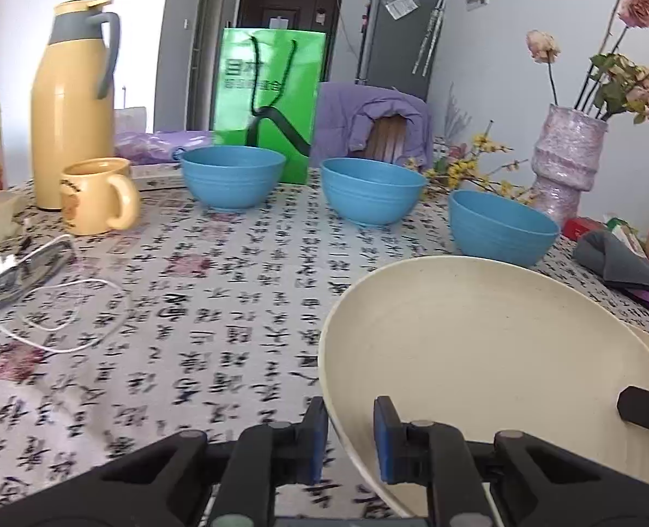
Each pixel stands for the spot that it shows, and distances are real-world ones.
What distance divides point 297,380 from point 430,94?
121.88 inches

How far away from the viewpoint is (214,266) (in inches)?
15.50

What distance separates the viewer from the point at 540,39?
601 millimetres

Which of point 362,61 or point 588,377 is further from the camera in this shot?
point 362,61

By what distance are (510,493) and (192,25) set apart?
371.0 cm

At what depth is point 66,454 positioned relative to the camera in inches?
6.91

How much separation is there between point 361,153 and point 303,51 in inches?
27.96

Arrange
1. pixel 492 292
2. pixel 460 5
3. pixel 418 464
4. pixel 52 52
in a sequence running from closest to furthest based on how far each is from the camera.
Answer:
pixel 418 464 → pixel 492 292 → pixel 52 52 → pixel 460 5

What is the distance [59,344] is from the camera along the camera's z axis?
0.26 metres

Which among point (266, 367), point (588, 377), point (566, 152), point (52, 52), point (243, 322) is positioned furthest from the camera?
point (566, 152)

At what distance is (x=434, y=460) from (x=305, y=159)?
647 mm

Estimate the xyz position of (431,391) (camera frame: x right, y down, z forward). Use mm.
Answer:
(51, 62, 186)

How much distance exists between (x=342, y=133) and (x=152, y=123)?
192.1 cm

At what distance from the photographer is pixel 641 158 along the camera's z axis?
32.01 inches

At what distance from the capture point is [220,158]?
0.59 metres

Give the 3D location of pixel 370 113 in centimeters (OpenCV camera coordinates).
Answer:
(14.2, -49.7, 127.1)

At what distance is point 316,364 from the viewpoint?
282 millimetres

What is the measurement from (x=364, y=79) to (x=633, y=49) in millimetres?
2397

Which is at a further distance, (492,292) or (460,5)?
(460,5)

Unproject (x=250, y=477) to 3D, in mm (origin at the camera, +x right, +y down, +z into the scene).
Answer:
(-15, 41, 70)

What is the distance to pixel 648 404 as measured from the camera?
0.460 feet

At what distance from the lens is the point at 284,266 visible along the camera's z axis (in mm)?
409

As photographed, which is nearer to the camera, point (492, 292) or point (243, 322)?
point (492, 292)
